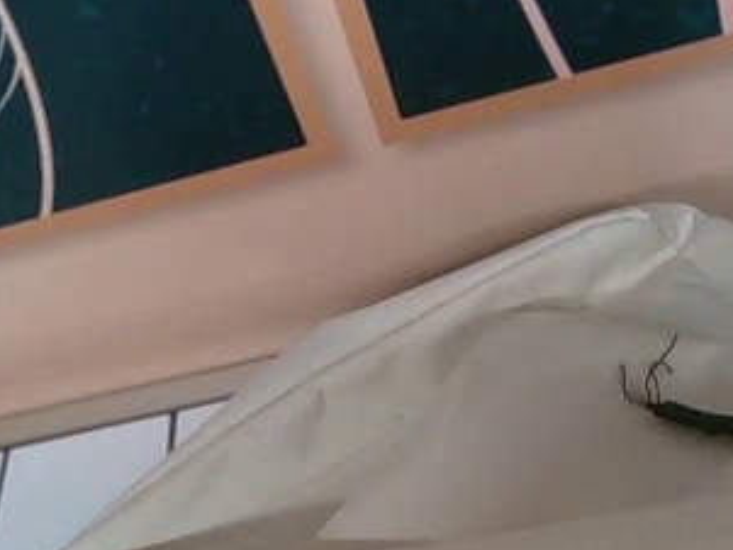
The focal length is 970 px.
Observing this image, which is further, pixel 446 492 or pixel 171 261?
pixel 171 261

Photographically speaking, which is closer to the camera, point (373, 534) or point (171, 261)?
point (373, 534)

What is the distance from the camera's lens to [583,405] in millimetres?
404

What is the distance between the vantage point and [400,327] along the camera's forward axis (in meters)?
0.420

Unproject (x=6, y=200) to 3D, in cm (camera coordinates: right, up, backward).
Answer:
(-16.8, 3.4, -45.2)

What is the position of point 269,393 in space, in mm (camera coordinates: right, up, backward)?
(-41, -50, -400)

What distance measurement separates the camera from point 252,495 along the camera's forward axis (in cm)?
39.9

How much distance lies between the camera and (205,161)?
44.3 centimetres

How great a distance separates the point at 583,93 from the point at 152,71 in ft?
0.603

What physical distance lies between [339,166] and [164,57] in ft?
0.300

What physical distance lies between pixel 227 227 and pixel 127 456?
0.433 feet

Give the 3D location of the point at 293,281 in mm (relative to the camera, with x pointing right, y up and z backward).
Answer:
(-37, -4, -493)

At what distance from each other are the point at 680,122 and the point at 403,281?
15.2cm

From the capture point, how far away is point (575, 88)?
16.75 inches

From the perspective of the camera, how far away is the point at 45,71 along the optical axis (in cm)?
40.8

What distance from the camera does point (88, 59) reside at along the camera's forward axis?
1.329 feet

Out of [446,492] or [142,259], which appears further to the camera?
[142,259]

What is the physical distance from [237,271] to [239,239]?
20mm

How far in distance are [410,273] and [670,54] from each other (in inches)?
6.28

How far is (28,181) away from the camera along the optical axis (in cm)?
44.5

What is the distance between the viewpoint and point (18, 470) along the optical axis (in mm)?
507
